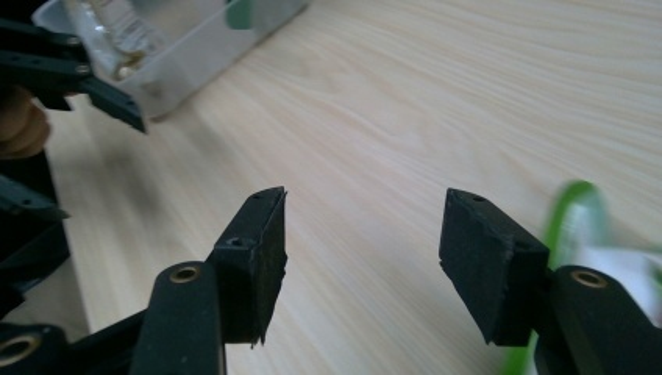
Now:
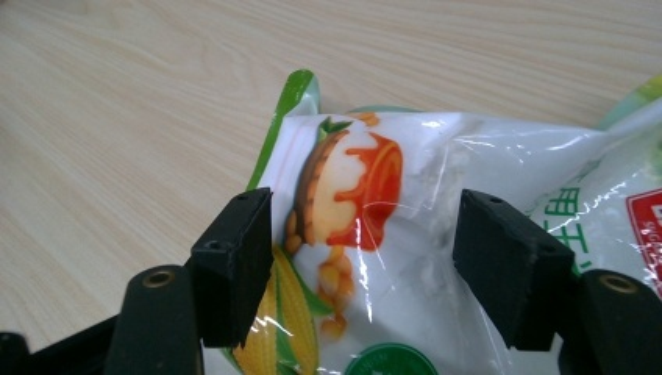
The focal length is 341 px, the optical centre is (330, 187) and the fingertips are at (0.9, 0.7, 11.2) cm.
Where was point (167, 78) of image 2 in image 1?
[388, 150]
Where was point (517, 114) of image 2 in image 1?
out of view
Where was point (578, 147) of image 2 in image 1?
out of view
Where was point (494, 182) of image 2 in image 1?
out of view
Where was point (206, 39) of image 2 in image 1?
[425, 113]
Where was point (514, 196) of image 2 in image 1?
out of view
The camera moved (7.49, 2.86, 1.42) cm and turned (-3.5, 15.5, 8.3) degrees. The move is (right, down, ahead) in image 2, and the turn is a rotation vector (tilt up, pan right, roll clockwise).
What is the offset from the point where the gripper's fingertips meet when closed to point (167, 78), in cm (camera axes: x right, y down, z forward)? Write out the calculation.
In image 1: (388, 150)
Lens distortion: small
Without the rotation = (388, 150) rotated by (3.5, -15.5, -8.3) degrees = (288, 128)
Parallax in x = 288 - 167 = 121 px
Pixels from centre = 288 - 330 = -42 px
Depth = (focal length * move right - pixels from centre * move ahead) / parallax = (341 * 7.49 - (-42) * 1.42) / 121 = (2554.09 - (-59.64)) / 121 = 2613.73 / 121 = 21.6 cm
Right of the camera = (x - centre x) * depth / focal length = (167 - 330) * 21.6 / 341 = -10.3 cm
Down from the camera = (y - centre y) * depth / focal length = (78 - 187) * 21.6 / 341 = -6.9 cm
From the fingertips = (right, down, depth) - fingertips = (-10.3, -6.9, 21.6) - (0.9, 0.7, 11.2) = (-11.2, -7.6, 10.4) cm
Between the fingers? no
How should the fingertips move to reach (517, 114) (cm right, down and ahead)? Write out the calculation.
In image 1: out of view, so can't triangulate
Estimated depth ~ 16.4 cm
Right of the camera = (x - centre x) * depth / focal length = (517 - 330) * 16.4 / 341 = 9.0 cm
Down from the camera = (y - centre y) * depth / focal length = (114 - 187) * 16.4 / 341 = -3.5 cm
From the fingertips = (right, down, depth) - fingertips = (9.0, -3.5, 16.4) - (0.9, 0.7, 11.2) = (8.1, -4.2, 5.2) cm
Between the fingers? no
